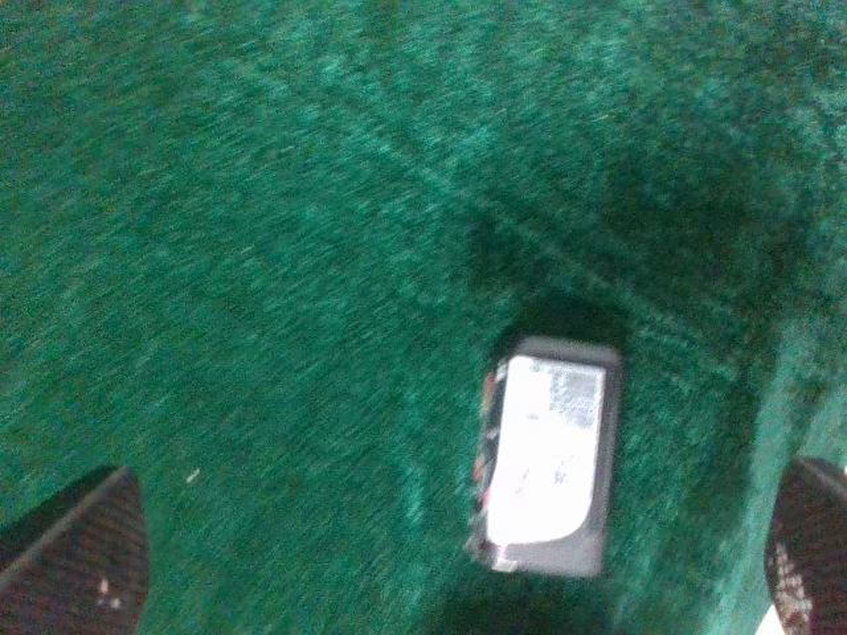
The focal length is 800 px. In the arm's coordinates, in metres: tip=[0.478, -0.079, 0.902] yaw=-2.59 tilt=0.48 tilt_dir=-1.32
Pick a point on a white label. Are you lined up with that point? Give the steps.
White label: at (543, 482)
Where the gripper would land: (365, 426)
Gap right in the image ≈ 0.057 m
Gap up in the image ≈ -0.016 m
Image right, in the arm's axes = (cos(yaw), sin(yaw)) = (cos(-2.59), sin(-2.59)) = (-0.852, -0.524)
Image up, in the arm's axes = (-sin(yaw), cos(yaw)) = (0.524, -0.852)
Move = gap right · image right + gap up · image up = 0.057 · (-0.852, -0.524) + (-0.016) · (0.524, -0.852) = (-0.057, -0.016) m
New position = tip + move = (0.478, -0.079) + (-0.057, -0.016) = (0.421, -0.095) m
Distance to move = √((-0.057)² + (-0.016)²) = 0.059 m
Lined up (within 0.02 m)? 0.059 ≥ 0.02, so no
